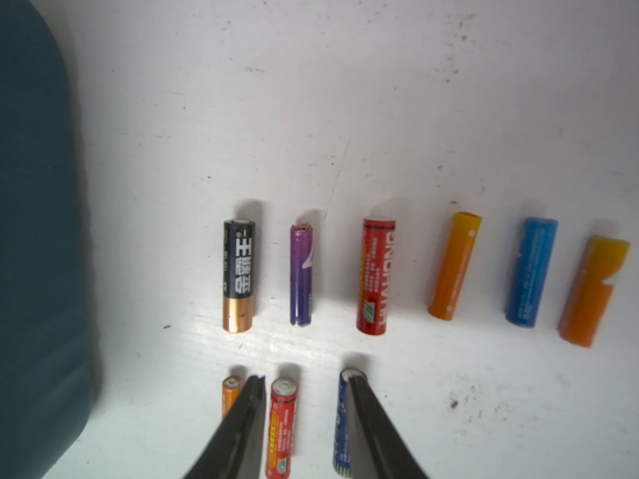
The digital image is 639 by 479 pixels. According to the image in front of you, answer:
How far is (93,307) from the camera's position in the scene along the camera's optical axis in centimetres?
13.3

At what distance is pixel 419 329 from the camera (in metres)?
0.129

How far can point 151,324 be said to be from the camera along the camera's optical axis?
13.4cm

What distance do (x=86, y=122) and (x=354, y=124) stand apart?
123mm

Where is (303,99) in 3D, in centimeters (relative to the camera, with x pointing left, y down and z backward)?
(0.7, -5.5, -11.3)

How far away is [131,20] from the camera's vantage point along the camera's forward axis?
0.109 m

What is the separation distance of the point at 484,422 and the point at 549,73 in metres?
0.143

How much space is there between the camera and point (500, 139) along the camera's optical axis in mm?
114

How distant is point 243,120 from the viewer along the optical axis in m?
0.115

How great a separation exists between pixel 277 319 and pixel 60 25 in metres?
0.158

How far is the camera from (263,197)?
12.0 centimetres

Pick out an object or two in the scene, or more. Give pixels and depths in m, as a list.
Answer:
- small red battery (282,424): 0.127 m
- black-and-gold battery (240,276): 0.114 m

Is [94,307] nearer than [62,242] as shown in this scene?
No

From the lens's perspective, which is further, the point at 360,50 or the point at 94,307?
the point at 94,307

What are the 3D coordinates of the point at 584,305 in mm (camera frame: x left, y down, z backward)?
(-107, 25, -118)

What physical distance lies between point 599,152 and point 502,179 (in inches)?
1.39

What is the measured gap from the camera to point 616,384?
0.426 feet
